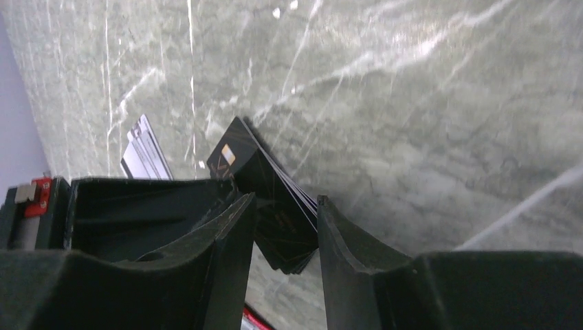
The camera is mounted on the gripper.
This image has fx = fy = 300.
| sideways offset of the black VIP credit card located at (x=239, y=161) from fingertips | 29 millimeters to the left. |
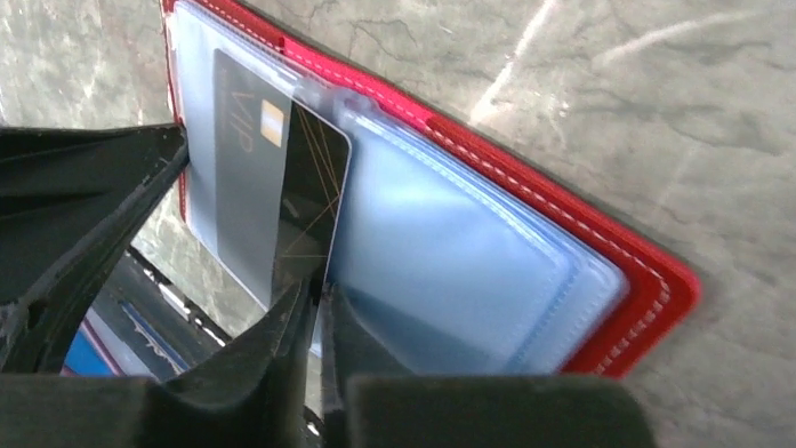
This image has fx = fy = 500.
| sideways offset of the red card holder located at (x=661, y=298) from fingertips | 63 millimeters to the right. |
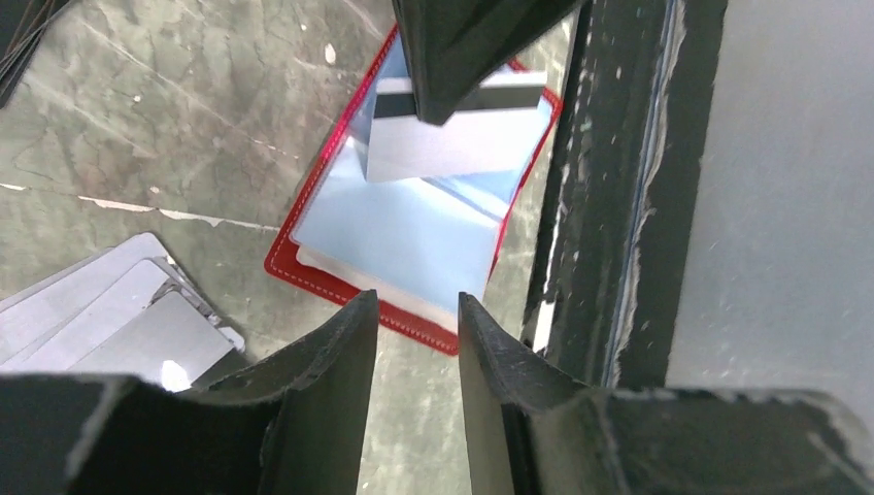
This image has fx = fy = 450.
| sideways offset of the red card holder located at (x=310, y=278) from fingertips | 52 millimeters to the left. |
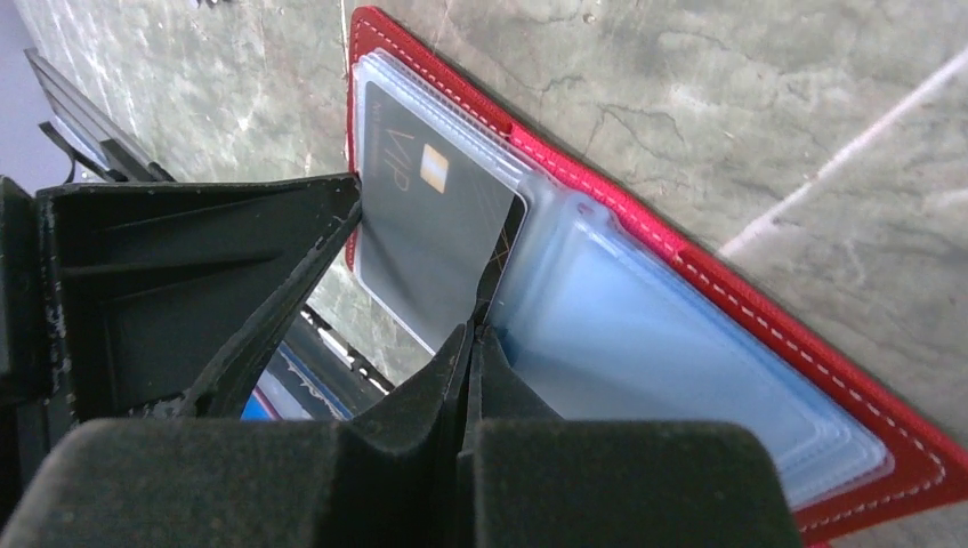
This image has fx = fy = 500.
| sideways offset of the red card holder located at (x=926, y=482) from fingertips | 80 millimeters to the right. |
